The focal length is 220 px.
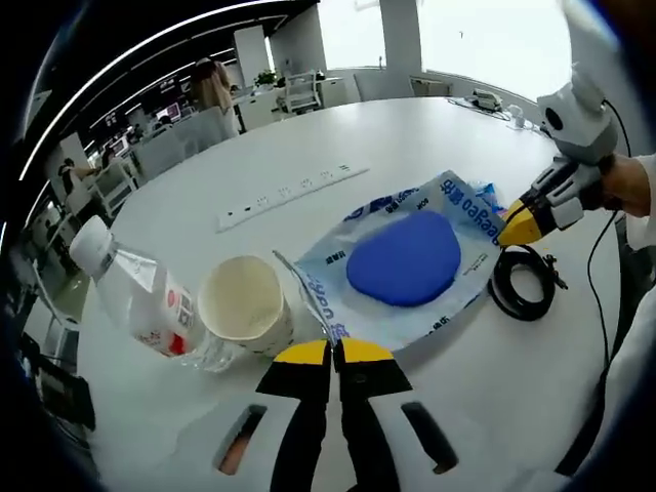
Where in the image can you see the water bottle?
(131, 299)

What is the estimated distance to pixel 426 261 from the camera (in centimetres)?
16.7

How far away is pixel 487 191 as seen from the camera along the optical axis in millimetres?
267

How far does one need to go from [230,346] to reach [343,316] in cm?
12.6

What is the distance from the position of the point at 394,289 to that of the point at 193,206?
43.0 centimetres

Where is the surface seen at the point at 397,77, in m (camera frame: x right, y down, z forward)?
(0.420, -1.110, 1.091)

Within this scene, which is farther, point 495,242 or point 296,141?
point 296,141

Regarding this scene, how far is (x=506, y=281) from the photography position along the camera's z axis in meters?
0.184

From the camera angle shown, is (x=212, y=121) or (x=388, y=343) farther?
(x=212, y=121)

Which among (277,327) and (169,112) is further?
(169,112)

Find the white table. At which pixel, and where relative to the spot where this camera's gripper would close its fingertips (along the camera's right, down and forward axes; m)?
(410,133), offset (0.213, -0.354, 0.395)

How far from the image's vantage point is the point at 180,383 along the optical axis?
6.00 inches

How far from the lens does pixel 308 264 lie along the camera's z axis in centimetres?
18.1

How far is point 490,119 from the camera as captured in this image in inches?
27.78

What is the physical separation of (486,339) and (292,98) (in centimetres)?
327.9

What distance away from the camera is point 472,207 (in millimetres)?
184

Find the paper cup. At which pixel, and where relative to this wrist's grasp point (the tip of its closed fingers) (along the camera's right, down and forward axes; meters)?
(244, 304), offset (-0.075, 0.003, 0.046)

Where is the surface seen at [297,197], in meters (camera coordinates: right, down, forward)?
(-0.060, -0.076, 0.350)

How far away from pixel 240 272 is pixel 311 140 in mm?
475

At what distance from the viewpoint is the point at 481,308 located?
18.3cm

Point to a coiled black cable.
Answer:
(523,285)

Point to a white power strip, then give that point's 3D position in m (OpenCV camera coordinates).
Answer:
[292, 190], at (-0.073, -0.093, 0.366)
